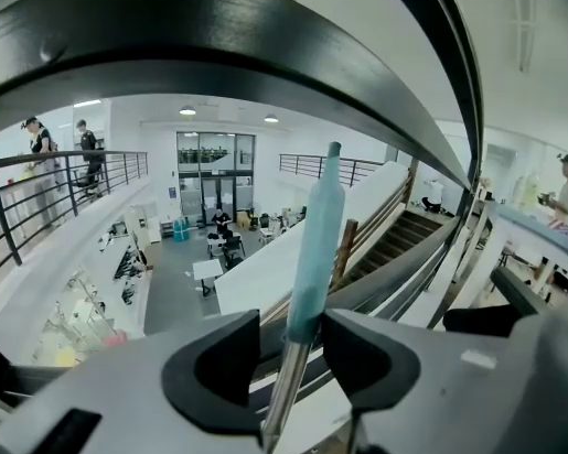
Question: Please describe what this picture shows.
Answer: A gripper holds an upright tool with a pale blue-green handle and a metallic shaft, in front of a bright two-level interior with a staircase, railings and several people.

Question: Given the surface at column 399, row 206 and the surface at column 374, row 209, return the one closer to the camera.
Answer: surface at column 374, row 209

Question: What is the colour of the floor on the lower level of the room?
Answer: The floor on the lower level is grey.

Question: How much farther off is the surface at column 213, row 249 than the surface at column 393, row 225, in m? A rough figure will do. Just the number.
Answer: 1.7

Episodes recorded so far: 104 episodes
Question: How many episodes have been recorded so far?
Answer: A total of 104 episodes have been recorded so far.

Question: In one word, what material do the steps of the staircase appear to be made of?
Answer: Wood

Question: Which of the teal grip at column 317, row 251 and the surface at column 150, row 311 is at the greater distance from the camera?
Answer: surface at column 150, row 311

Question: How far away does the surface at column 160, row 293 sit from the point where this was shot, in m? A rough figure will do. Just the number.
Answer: 3.7

